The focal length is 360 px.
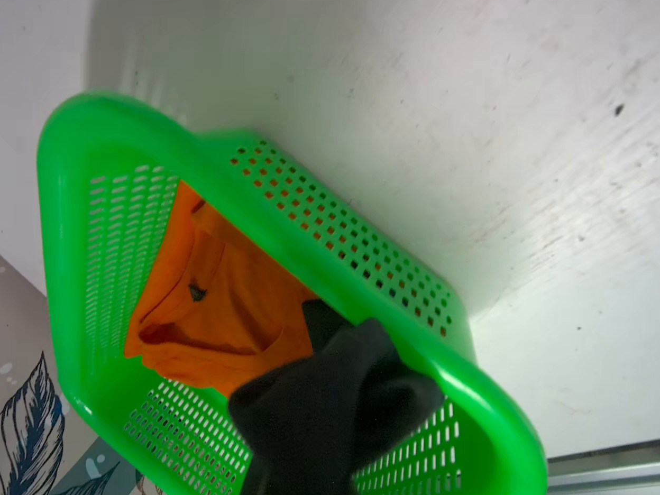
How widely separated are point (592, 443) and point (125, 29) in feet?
1.265

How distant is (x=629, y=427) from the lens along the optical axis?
0.221 metres

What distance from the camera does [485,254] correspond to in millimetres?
201

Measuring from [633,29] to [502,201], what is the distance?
7.2 centimetres

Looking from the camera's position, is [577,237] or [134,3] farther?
[134,3]

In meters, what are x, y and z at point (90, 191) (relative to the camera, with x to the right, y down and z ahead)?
(-0.123, -0.027, 0.175)

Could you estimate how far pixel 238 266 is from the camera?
0.844ft

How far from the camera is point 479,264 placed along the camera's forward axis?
0.205m

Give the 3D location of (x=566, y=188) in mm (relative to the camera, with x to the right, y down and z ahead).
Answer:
(107, -25, 172)

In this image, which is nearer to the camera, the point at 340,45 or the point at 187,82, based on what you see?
the point at 340,45

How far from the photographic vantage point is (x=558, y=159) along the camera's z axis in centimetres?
16.8

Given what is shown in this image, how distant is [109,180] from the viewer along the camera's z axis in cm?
18.3

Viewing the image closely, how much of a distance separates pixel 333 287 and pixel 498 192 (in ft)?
0.346

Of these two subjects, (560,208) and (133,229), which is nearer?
(560,208)

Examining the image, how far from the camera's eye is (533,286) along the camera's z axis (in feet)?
0.657

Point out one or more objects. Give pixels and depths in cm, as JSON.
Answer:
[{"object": "orange shirt", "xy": [236, 303], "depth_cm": 27.3}]

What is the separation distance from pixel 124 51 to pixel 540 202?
0.259 meters

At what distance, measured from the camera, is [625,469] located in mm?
235
